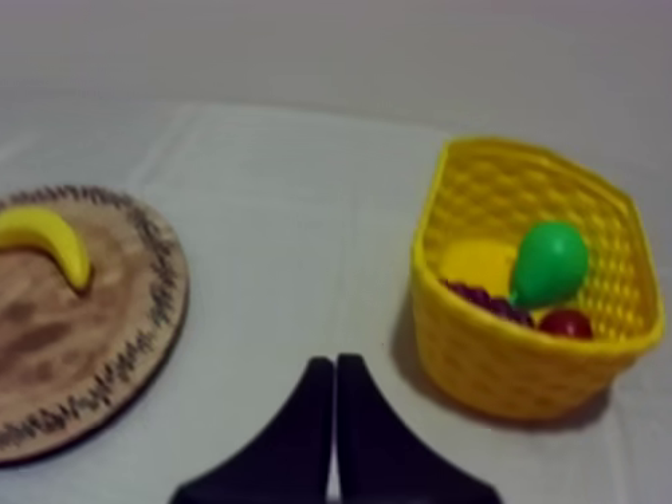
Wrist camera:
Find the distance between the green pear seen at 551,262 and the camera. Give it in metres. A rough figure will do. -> That's 0.39 m.
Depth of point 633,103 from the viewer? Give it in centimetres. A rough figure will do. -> The camera is 59 cm from point 633,103.
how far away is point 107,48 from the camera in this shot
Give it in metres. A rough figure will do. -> 0.61 m, roughly.
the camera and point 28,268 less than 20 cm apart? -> No
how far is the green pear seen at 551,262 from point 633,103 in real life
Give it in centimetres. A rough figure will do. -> They're about 36 cm apart.
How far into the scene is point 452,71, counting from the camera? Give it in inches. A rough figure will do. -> 24 in, roughly.
